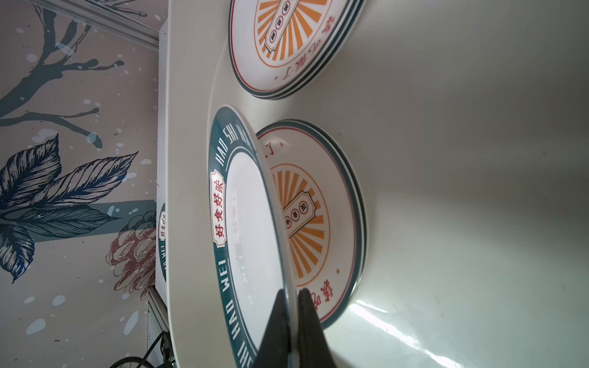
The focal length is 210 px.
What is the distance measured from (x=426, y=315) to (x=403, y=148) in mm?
99

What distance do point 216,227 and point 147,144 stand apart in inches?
22.98

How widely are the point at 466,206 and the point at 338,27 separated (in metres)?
0.131

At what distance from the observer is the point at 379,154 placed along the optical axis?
149 mm

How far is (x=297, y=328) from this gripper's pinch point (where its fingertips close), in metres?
0.023

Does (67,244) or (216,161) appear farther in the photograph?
(67,244)

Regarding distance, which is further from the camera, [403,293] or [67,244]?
[67,244]

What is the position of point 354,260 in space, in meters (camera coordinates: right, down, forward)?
(0.041, 0.050, 0.138)

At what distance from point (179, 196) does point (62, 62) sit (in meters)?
0.597

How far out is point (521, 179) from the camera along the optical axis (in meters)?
0.099

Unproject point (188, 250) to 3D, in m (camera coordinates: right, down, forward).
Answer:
(-0.119, 0.074, 0.235)

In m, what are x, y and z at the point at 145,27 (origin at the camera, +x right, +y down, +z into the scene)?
(-0.417, -0.405, 0.583)

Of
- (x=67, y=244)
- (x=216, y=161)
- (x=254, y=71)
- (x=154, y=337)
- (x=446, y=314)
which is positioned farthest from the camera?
(x=154, y=337)

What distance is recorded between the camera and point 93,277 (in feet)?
1.907

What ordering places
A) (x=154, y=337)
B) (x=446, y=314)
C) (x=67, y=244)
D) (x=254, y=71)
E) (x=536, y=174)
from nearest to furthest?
(x=536, y=174), (x=446, y=314), (x=254, y=71), (x=67, y=244), (x=154, y=337)

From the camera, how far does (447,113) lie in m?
0.120

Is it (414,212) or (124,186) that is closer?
(414,212)

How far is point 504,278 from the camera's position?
0.104m

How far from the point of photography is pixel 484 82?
108 mm

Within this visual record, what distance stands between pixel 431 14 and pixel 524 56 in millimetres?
54

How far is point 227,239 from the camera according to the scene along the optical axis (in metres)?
0.208

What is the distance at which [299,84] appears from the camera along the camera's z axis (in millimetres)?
178

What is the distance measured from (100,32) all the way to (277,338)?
0.815 metres

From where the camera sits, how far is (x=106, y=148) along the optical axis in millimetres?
579

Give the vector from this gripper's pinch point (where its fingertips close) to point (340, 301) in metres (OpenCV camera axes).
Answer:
(0.034, 0.029, 0.051)

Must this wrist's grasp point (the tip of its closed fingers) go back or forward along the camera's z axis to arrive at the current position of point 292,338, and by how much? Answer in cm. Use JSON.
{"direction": "back", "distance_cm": 2.4}

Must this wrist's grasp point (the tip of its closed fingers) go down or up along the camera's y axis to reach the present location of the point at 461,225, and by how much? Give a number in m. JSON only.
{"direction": "up", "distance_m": 0.027}
